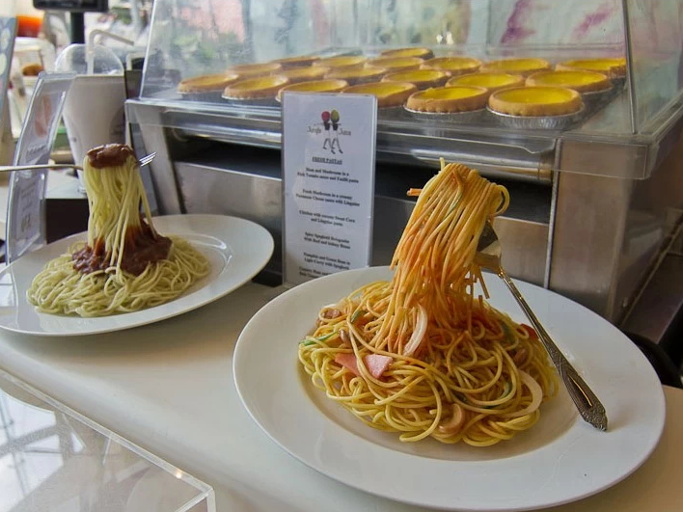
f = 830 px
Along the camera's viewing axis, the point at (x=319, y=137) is 72.7 cm out.
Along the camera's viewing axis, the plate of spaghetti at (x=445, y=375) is 57.7 cm out.
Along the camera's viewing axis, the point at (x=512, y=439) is 55.3 cm out.
